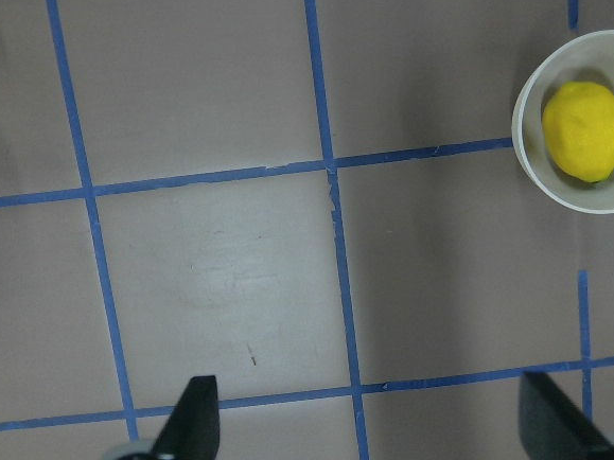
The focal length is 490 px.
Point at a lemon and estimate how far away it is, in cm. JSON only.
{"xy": [584, 125], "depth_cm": 41.8}
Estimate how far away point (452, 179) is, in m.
0.484
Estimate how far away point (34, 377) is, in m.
0.514
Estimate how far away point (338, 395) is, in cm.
51.7
